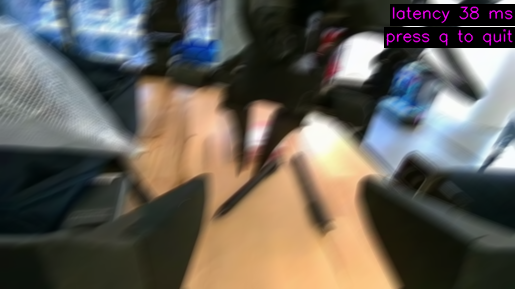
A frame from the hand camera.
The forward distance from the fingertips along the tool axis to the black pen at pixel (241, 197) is 156 mm.
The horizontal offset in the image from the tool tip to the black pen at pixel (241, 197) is 32 mm to the left.
